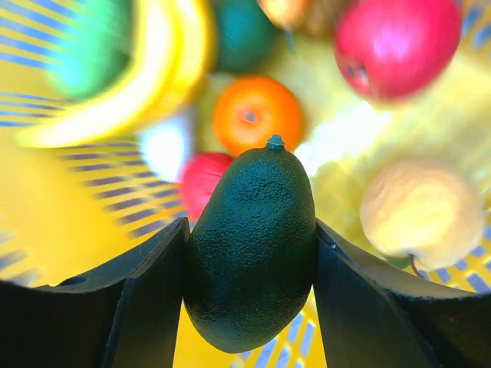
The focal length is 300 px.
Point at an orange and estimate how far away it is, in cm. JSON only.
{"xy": [256, 109], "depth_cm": 24.3}
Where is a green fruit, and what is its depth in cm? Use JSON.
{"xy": [251, 247], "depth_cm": 10.8}
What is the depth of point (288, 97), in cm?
24.5
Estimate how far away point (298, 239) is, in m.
0.11
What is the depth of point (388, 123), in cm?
25.4
